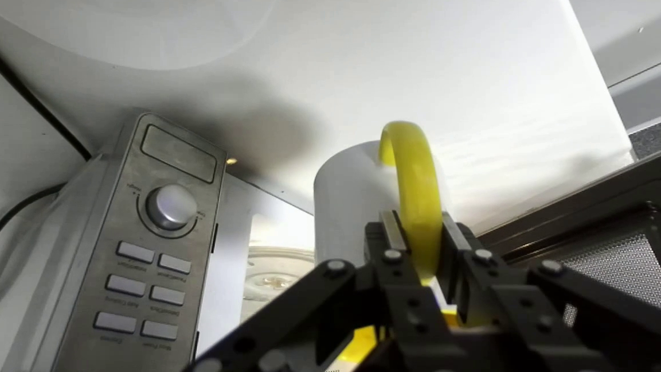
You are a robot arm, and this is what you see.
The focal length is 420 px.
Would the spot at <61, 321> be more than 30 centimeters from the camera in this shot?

no

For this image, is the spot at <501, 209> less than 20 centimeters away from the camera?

no

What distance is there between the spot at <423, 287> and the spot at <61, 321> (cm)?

around 21.4 centimeters

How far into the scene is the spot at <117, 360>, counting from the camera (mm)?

around 234 millimeters

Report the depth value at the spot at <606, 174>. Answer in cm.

around 42.0 centimeters

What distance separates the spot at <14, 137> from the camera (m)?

around 0.383 meters

